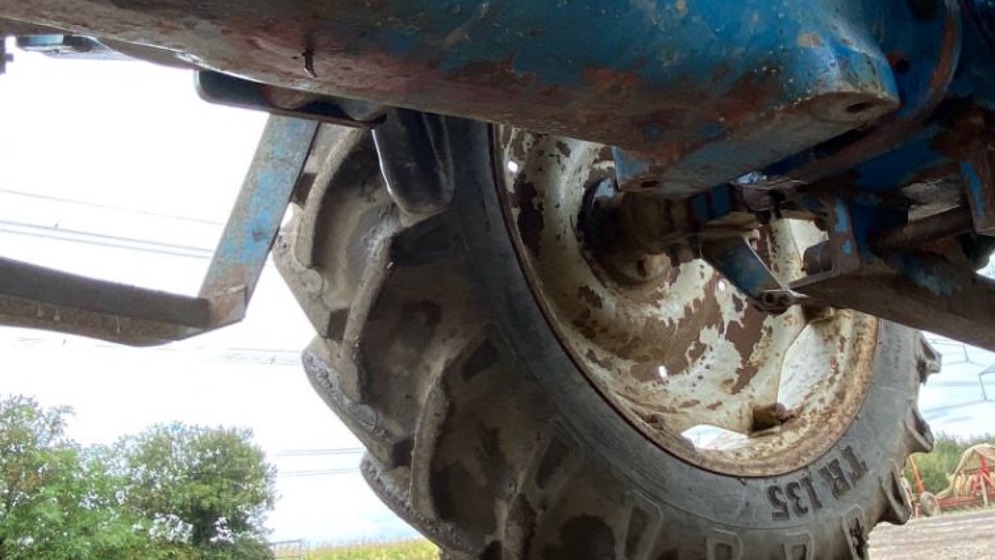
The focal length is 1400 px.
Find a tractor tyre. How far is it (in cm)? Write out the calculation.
Position in the image: (588, 386)
Edge pixels: (290, 224), (866, 538)
Size in the image = √((866 - 290)² + (538 - 224)²) = 656 px
Physical size ≈ 114.0 cm
Depth = focal length · physical size / size in the image = 1400 · 114.0 / 656 = 243.3 cm
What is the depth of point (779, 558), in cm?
258.0
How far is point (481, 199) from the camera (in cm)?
233.5
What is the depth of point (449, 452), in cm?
232.9
